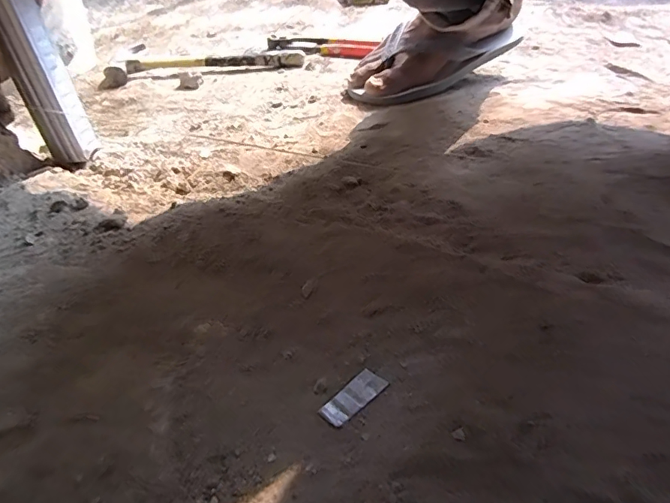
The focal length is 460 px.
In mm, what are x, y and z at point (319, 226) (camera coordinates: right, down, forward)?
(-9, -15, 279)

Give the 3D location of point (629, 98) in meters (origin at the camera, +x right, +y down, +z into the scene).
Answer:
(0.334, -0.173, 0.525)

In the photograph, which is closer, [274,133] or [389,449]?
[389,449]

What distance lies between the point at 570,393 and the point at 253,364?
0.416ft

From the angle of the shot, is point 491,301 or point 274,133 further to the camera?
point 274,133

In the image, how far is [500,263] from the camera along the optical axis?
28.6 cm

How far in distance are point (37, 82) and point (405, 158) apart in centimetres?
29.6

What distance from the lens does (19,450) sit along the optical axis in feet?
0.539

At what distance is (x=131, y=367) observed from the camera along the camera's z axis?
19.6cm

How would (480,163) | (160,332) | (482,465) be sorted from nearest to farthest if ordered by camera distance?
(482,465)
(160,332)
(480,163)

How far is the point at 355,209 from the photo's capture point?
1.102 ft

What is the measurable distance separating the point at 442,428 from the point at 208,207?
0.203 m

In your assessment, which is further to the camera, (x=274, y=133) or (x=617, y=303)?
(x=274, y=133)

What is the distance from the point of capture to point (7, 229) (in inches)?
11.33

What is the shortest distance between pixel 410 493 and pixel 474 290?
106mm

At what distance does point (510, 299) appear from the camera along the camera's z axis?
22.0cm

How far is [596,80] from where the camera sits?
57.4 cm

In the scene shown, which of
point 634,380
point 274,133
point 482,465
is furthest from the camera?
point 274,133

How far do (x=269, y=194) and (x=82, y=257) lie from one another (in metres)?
0.133

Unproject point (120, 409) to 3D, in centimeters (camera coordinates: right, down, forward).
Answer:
(-8.2, 6.1, 17.8)

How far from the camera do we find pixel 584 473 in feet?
0.499

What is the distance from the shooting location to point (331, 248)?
0.851ft

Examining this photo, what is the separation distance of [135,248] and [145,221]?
2.9cm
